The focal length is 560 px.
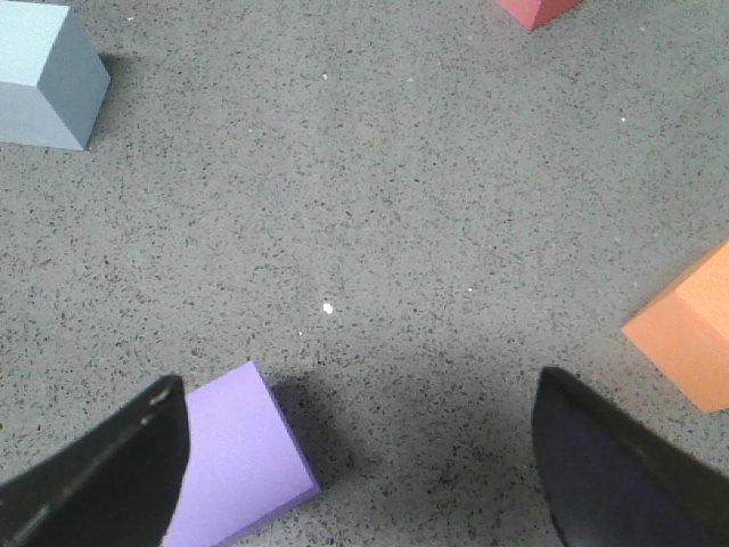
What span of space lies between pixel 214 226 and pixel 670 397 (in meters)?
0.275

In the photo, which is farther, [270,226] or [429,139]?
[429,139]

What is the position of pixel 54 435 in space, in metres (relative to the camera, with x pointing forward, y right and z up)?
(0.291, -0.158, -0.090)

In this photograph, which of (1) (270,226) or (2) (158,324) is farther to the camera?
(1) (270,226)

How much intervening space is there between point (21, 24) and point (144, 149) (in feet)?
0.305

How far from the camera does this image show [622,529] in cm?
8.3

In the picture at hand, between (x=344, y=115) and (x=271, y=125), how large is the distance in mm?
49

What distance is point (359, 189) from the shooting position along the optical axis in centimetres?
35.4

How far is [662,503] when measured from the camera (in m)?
0.073

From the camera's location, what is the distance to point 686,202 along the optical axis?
1.164ft

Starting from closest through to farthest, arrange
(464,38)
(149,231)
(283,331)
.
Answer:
1. (283,331)
2. (149,231)
3. (464,38)

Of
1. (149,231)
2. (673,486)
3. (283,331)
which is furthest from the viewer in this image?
(149,231)

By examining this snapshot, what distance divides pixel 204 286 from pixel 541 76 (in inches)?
10.54

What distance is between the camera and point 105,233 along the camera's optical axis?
33.8cm

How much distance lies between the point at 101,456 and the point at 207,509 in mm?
161

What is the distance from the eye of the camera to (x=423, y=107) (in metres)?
0.380

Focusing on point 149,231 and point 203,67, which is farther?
point 203,67

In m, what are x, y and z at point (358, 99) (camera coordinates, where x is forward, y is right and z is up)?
(0.382, -0.002, 0.109)

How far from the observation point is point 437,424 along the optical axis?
0.975 ft

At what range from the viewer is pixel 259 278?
32.8 cm

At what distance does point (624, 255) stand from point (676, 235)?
3.7cm

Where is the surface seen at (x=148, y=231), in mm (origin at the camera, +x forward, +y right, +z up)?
(339, -128, 17)

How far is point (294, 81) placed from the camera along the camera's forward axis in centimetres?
38.7
